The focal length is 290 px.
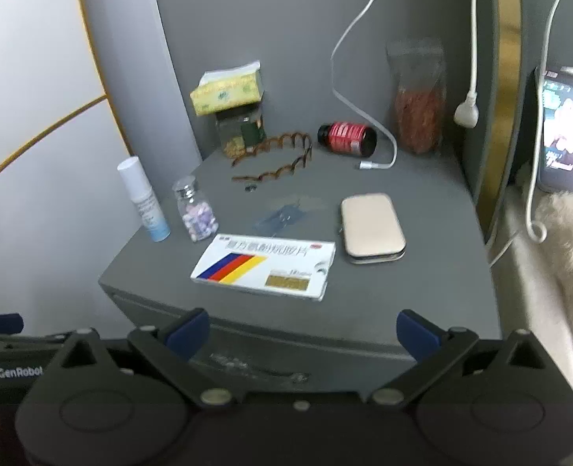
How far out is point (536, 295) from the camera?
0.708ft

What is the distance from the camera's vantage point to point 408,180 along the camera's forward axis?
0.374 metres

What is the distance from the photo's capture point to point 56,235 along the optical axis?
14.81 inches

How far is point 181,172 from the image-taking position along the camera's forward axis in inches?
26.49

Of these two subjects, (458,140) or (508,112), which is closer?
(508,112)

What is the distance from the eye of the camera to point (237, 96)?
44.3cm

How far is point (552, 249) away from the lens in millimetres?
213

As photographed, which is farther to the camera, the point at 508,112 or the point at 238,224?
the point at 238,224

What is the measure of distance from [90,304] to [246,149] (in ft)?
1.356

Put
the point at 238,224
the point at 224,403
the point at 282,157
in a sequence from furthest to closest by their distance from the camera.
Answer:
1. the point at 282,157
2. the point at 238,224
3. the point at 224,403

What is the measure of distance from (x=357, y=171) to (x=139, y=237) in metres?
0.333

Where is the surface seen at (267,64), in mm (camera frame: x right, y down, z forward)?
(-38, -307, 471)

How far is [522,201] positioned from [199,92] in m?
0.521

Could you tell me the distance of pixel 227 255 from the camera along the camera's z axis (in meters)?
0.313

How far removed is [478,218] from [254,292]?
1.007 feet

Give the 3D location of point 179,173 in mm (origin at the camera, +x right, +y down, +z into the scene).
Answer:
(-261, -146, 672)

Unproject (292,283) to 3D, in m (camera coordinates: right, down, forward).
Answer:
(0.006, 0.046, 0.265)

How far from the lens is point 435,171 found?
38.0cm

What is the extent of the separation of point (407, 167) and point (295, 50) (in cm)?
27.8

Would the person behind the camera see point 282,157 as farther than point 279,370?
Yes

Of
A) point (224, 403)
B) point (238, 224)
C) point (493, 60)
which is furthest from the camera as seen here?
point (238, 224)

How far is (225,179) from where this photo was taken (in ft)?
1.541

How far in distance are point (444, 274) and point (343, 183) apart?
7.79 inches
